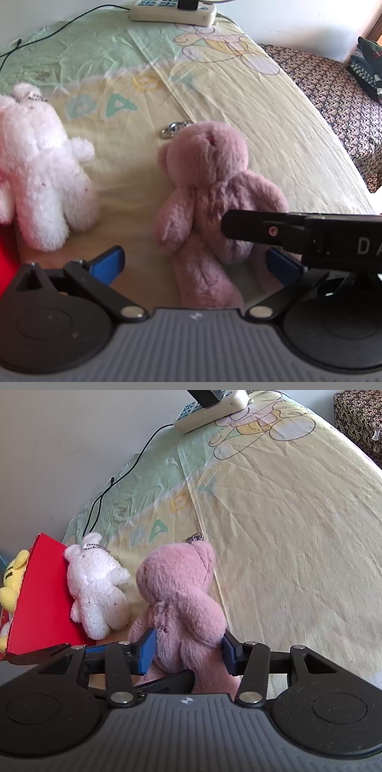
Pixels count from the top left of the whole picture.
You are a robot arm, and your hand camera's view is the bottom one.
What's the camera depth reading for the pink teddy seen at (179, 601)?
Looks like 13.7 cm.
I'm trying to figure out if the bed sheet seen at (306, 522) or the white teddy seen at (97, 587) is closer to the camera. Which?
That would be the bed sheet.
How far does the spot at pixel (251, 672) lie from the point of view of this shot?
I'd estimate 7.0 cm.
